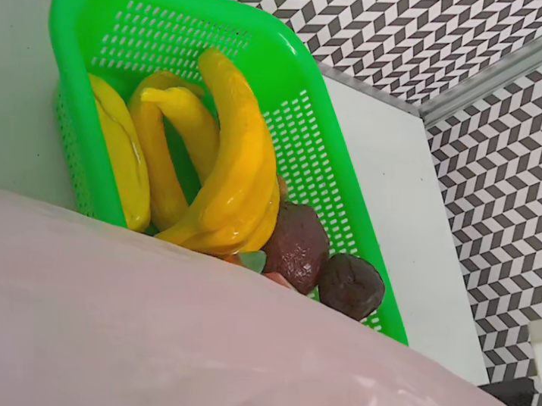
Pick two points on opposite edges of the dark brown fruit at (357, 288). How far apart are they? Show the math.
True span ≈ 5.9 cm
Edge pixels: (321, 270), (381, 301)
Apparent span = sqrt((381 - 321)^2 + (301 - 270)^2) = 68 px
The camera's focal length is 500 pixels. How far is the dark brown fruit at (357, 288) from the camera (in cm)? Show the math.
Distance = focal length * true span / apparent span = 500 * 5.9 / 68 = 43.4 cm
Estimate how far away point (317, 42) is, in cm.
69.0
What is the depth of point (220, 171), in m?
0.377
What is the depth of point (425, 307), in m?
0.716
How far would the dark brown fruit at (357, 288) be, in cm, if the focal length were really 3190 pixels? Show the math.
Distance = focal length * true span / apparent span = 3190 * 5.9 / 68 = 276.8 cm
